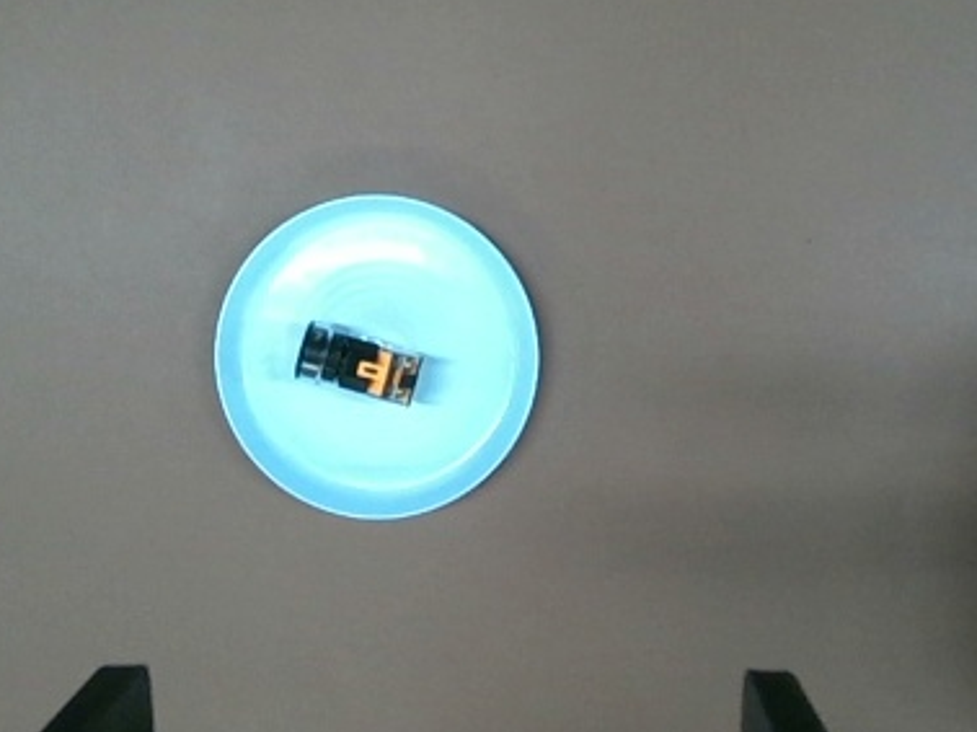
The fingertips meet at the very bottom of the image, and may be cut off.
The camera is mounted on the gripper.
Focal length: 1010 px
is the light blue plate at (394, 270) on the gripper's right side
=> nope
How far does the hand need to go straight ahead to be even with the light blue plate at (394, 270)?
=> 42.7 centimeters
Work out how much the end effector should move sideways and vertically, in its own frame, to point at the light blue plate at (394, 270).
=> left by 5.8 centimeters / up by 7.0 centimeters
